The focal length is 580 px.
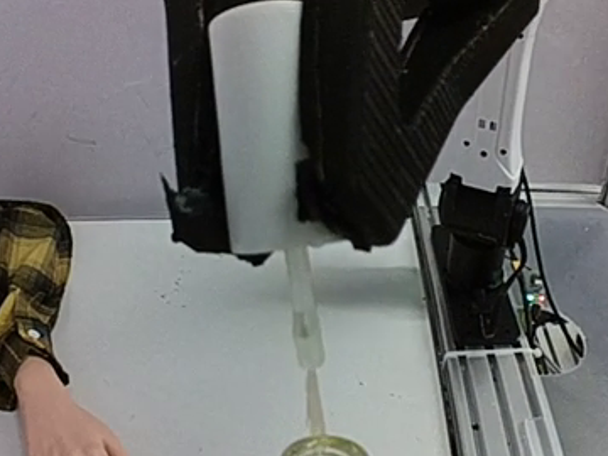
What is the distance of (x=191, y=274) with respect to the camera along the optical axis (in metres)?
0.676

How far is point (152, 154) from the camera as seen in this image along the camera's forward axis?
2.498 ft

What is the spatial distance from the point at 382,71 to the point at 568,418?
50.8cm

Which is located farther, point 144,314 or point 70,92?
point 70,92

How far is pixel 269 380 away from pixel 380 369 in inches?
4.30

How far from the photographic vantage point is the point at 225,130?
0.069m

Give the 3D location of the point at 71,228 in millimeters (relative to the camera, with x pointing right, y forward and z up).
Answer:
(-328, 770, 1)

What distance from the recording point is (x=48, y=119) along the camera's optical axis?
2.404ft

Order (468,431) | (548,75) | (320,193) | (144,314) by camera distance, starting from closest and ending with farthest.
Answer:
1. (320,193)
2. (468,431)
3. (144,314)
4. (548,75)

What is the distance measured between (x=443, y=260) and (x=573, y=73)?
1.005 feet

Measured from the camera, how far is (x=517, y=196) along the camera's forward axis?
1.725 ft

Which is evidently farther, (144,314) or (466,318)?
(144,314)

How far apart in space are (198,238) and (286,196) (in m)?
0.014

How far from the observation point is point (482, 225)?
0.532m

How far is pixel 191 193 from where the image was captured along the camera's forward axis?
71 mm

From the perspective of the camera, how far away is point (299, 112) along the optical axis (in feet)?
0.216

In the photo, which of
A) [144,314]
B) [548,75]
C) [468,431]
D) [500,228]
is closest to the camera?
[468,431]

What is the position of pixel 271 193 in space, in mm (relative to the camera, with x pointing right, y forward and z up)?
(-4, 66, 4)

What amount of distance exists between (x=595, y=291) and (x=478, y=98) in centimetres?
29.5

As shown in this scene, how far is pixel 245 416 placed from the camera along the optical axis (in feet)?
1.657

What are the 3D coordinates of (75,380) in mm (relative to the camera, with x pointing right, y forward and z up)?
(-235, 544, -154)

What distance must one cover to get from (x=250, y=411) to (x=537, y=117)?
1.713 feet

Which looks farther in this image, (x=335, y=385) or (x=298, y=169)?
(x=335, y=385)
